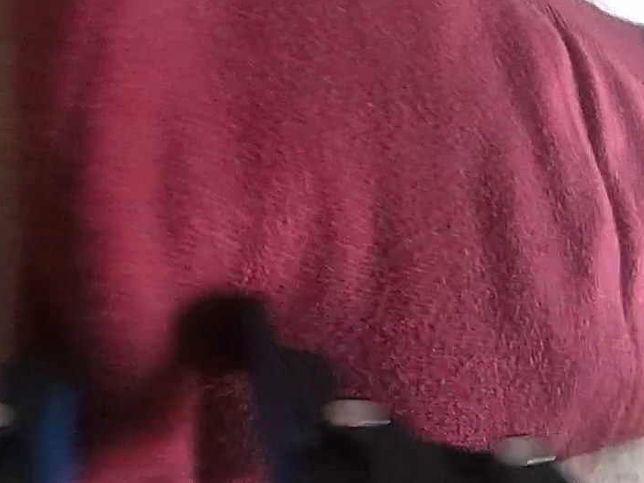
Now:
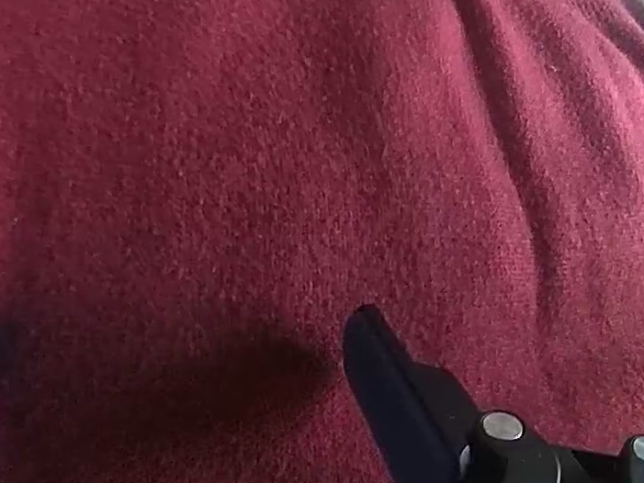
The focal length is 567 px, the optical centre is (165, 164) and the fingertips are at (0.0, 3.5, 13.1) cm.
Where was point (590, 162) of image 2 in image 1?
[641, 177]
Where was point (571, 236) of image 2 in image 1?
[632, 218]
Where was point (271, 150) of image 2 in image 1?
[491, 111]
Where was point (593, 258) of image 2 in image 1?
[642, 238]
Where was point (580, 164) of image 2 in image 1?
[635, 176]
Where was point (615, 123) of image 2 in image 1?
out of view
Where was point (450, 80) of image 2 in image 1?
[569, 97]
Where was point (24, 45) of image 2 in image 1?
out of view
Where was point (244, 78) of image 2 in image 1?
[471, 61]
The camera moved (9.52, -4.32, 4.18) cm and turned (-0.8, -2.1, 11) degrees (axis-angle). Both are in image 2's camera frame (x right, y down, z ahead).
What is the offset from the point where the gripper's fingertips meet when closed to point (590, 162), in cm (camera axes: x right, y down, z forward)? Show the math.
Same point in image 1: (641, 177)
Lens distortion: too large to triangulate
Depth by eye ≈ 16.6 cm
Right of the camera ≈ 15.7 cm
Down from the camera ≈ -0.1 cm
Offset = (right, down, depth) − fingertips = (15.7, -0.1, 16.6) − (0.0, 3.5, 13.1) = (15.7, -3.6, 3.5) cm
Would the fingertips close on that exact spot? no
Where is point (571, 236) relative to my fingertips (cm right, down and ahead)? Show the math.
Same point in image 1: (632, 218)
Lens distortion: too large to triangulate
Depth by eye ≈ 14.8 cm
Right of the camera ≈ 13.2 cm
Down from the camera ≈ 2.3 cm
Offset = (right, down, depth) − fingertips = (13.2, 2.3, 14.8) − (0.0, 3.5, 13.1) = (13.2, -1.2, 1.7) cm
Would the fingertips close on that exact spot? no
